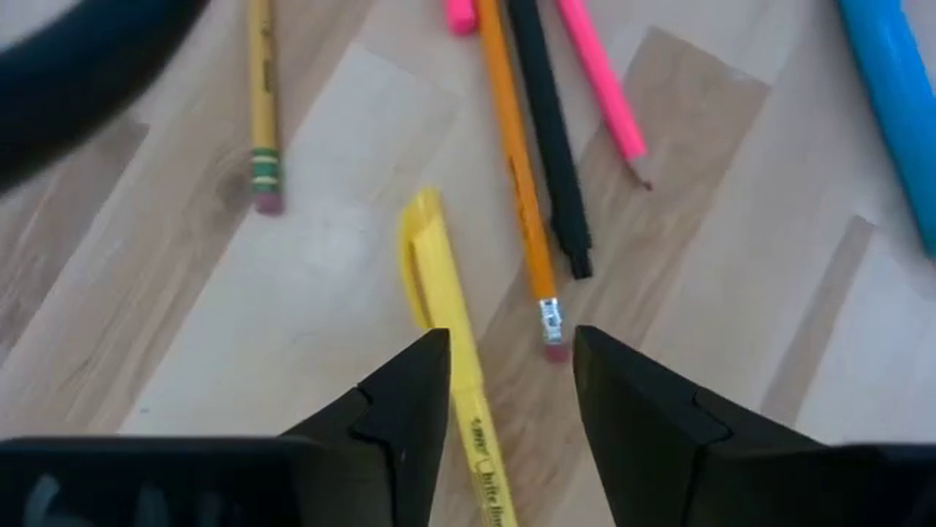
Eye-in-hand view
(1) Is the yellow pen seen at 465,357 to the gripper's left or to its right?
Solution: Left.
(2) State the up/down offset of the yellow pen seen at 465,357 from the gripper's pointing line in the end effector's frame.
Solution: Down by 20 millimetres.
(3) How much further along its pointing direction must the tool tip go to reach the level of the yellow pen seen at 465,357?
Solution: 31 millimetres.
